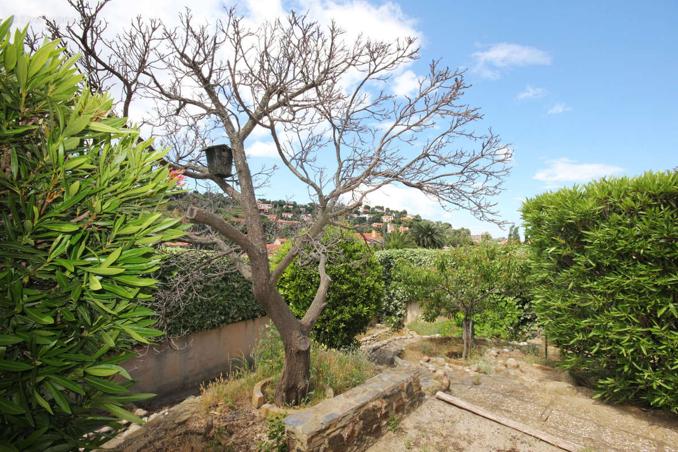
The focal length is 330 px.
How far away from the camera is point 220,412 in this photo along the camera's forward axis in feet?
13.1

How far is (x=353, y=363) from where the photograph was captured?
199 inches

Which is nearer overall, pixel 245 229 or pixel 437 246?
pixel 245 229

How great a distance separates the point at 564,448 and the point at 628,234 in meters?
2.51

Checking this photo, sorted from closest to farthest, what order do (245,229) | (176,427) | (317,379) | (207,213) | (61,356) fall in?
(61,356)
(207,213)
(176,427)
(317,379)
(245,229)

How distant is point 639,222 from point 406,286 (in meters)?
4.62

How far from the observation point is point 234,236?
3336 mm

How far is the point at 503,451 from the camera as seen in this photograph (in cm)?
336

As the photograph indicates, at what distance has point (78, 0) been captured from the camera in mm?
3125

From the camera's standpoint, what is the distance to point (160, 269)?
4.98 metres

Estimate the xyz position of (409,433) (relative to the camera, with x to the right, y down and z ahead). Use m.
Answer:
(0.78, 2.29, 3.66)

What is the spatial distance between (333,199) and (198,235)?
1.70 metres

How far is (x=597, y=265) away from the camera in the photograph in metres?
4.34

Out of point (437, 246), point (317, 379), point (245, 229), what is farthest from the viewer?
point (437, 246)

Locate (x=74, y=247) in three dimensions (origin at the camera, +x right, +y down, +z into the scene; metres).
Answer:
(-1.01, 0.08, 1.26)

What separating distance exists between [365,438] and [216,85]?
13.7 feet

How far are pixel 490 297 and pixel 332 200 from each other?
5.44 meters

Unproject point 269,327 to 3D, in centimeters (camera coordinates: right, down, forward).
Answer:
(-136, 198, 647)

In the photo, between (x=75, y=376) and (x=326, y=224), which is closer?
(x=75, y=376)

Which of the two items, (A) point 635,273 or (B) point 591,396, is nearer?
(A) point 635,273

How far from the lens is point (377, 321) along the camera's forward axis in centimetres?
1130

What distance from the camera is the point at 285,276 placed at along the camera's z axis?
6332 mm

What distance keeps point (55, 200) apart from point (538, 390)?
6.13 meters
